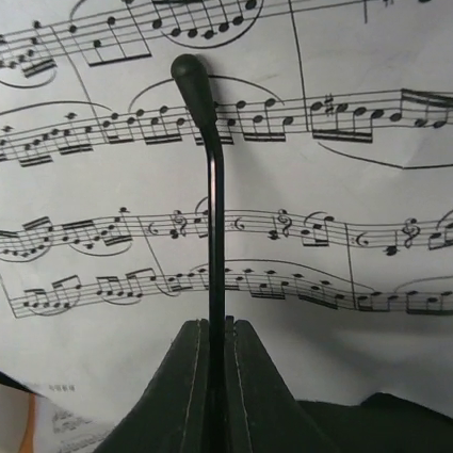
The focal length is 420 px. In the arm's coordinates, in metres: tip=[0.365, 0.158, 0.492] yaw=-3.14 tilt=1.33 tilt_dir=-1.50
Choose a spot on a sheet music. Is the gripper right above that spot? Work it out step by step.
Sheet music: at (68, 249)
Where the gripper would land: (216, 342)
Gap right in the image ~ -0.040 m
Gap up in the image ~ 0.027 m
Image right, in the arm's axes = (cos(yaw), sin(yaw)) = (cos(-3.14), sin(-3.14)) = (-1.000, -0.002)
Image up, in the arm's axes = (-sin(yaw), cos(yaw)) = (0.002, -1.000)
Move = gap right * image right + gap up * image up = -0.040 * (-1.000, -0.002) + 0.027 * (0.002, -1.000) = (0.040, -0.027) m
New position = tip + move = (0.365, 0.158) + (0.040, -0.027) = (0.405, 0.131) m
Distance to move = sqrt(0.040**2 + (-0.027)**2) = 0.048 m
Lined up (within 0.02 m)? 0.048 >= 0.02, so no
